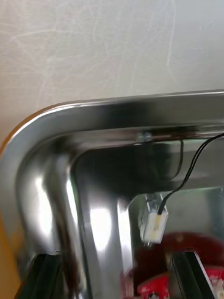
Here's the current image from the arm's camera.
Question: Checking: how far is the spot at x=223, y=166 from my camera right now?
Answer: Approximately 13.1 cm.

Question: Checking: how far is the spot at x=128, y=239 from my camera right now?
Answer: Approximately 14.7 cm.

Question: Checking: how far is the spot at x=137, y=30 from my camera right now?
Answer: Approximately 11.0 cm.

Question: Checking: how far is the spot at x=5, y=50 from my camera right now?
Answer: Approximately 11.3 cm.

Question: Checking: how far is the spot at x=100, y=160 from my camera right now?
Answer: Approximately 13.0 cm.

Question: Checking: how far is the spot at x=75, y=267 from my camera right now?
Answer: Approximately 14.7 cm.

